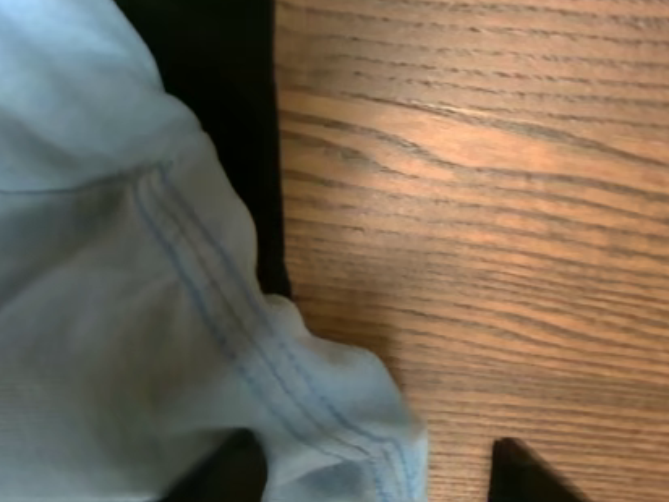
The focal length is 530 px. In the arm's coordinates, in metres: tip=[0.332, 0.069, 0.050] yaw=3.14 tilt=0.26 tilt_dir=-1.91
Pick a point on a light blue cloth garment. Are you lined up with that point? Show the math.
Light blue cloth garment: pixel (78, 344)
Going straight down, the gripper lands at: (357, 351)
Error right in the picture ~ -0.071 m
Error up in the picture ~ 0.008 m
Picture right, in the arm's axes = (cos(yaw), sin(yaw)) = (cos(3.14), sin(3.14)) = (-1.000, 0.002)
Picture up, in the arm's axes = (-sin(yaw), cos(yaw)) = (-0.002, -1.000)
Move = error right * picture right + error up * picture up = -0.071 * (-1.000, 0.002) + 0.008 * (-0.002, -1.000) = (0.071, -0.008) m
Target = tip + move = (0.332, 0.069) + (0.071, -0.008) = (0.403, 0.061) m
Length of the move = sqrt(0.071**2 + (-0.008)**2) = 0.071 m
Lined up (within 0.02 m)? 0.071 >= 0.02, so no
